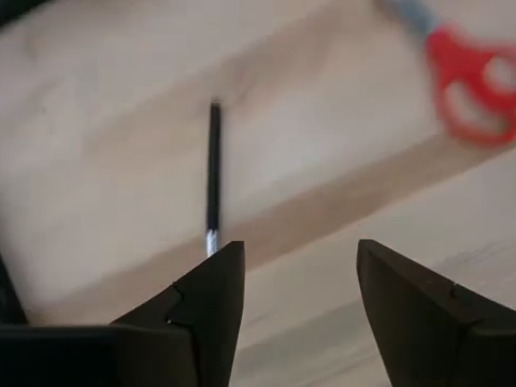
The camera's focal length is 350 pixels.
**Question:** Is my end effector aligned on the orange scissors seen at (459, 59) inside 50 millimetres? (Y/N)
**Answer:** N

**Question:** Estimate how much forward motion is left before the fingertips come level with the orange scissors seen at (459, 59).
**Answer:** 4.9 inches

